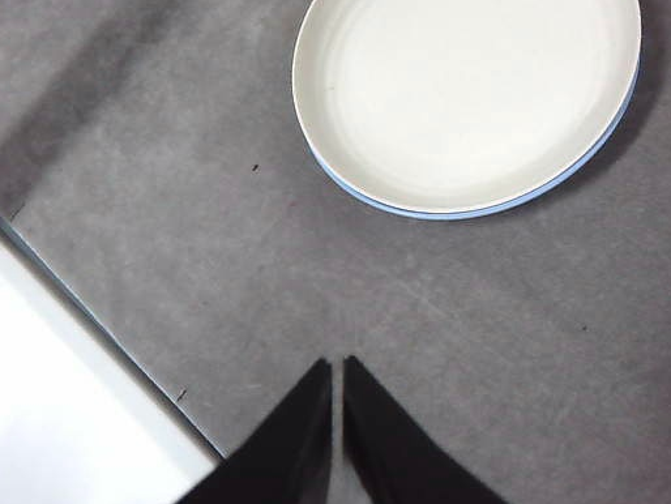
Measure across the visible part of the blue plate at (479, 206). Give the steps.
Actual span ≈ 20.3 cm
Edge pixels: (291, 72), (637, 72)
Span in pixels = 637 - 291 = 346 px
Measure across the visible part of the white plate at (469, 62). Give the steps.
Actual span ≈ 20.3 cm
Edge pixels: (291, 72), (637, 72)
Span in pixels = 637 - 291 = 346 px
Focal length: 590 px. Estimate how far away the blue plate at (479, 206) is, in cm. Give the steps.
Distance = focal length · actual span / span in pixels = 590 · 20.3 / 346 = 34.6 cm
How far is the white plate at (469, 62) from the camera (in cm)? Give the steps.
Distance = focal length · actual span / span in pixels = 590 · 20.3 / 346 = 34.6 cm
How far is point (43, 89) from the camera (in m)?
0.509
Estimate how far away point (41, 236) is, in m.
0.457
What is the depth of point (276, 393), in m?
0.353
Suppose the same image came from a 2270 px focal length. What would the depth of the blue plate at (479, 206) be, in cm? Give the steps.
Distance = focal length · actual span / span in pixels = 2270 · 20.3 / 346 = 133.2 cm
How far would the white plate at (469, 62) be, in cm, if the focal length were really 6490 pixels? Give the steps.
Distance = focal length · actual span / span in pixels = 6490 · 20.3 / 346 = 380.8 cm
